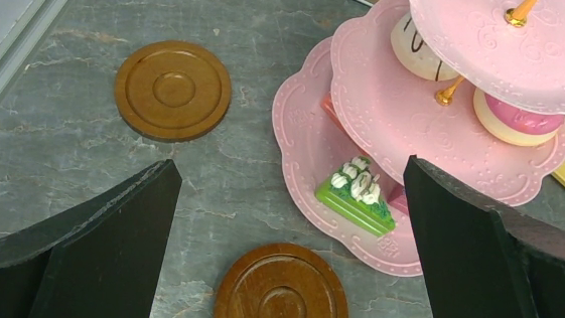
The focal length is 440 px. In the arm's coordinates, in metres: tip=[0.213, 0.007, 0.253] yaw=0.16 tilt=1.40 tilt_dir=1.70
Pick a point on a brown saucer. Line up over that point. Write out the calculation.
Brown saucer: pixel (281, 305)
Going straight down, the gripper lands at: (231, 278)
Offset right in the image ≈ 0.043 m
Offset up in the image ≈ -0.019 m
Image right, in the arm's axes = (cos(yaw), sin(yaw)) = (cos(0.16), sin(0.16)) = (0.987, 0.159)
Image up, in the arm's axes = (-sin(yaw), cos(yaw)) = (-0.159, 0.987)
Move = offset right × image right + offset up × image up = 0.043 × (0.987, 0.159) + (-0.019) × (-0.159, 0.987) = (0.045, -0.012) m
New position = tip + move = (0.213, 0.007) + (0.045, -0.012) = (0.258, -0.005) m
Distance to move = √(0.045² + (-0.012)²) = 0.047 m
Lined up before the move (within 0.02 m)? 0.047 ≥ 0.02, so no
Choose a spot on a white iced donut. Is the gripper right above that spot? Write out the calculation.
White iced donut: pixel (418, 58)
Going straight down, the gripper lands at: (231, 278)
Offset right in the image ≈ 0.132 m
Offset up in the image ≈ 0.158 m
Image right, in the arm's axes = (cos(yaw), sin(yaw)) = (cos(0.16), sin(0.16)) = (0.987, 0.159)
Image up, in the arm's axes = (-sin(yaw), cos(yaw)) = (-0.159, 0.987)
Move = offset right × image right + offset up × image up = 0.132 × (0.987, 0.159) + 0.158 × (-0.159, 0.987) = (0.105, 0.177) m
New position = tip + move = (0.213, 0.007) + (0.105, 0.177) = (0.318, 0.184) m
Distance to move = √(0.105² + 0.177²) = 0.206 m
Lined up (within 0.02 m)? 0.206 ≥ 0.02, so no
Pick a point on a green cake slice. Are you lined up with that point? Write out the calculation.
Green cake slice: pixel (349, 190)
Going straight down, the gripper lands at: (231, 278)
Offset right in the image ≈ 0.094 m
Offset up in the image ≈ 0.071 m
Image right, in the arm's axes = (cos(yaw), sin(yaw)) = (cos(0.16), sin(0.16)) = (0.987, 0.159)
Image up, in the arm's axes = (-sin(yaw), cos(yaw)) = (-0.159, 0.987)
Move = offset right × image right + offset up × image up = 0.094 × (0.987, 0.159) + 0.071 × (-0.159, 0.987) = (0.081, 0.085) m
New position = tip + move = (0.213, 0.007) + (0.081, 0.085) = (0.294, 0.092) m
Distance to move = √(0.081² + 0.085²) = 0.117 m
Lined up (within 0.02 m)? 0.117 ≥ 0.02, so no
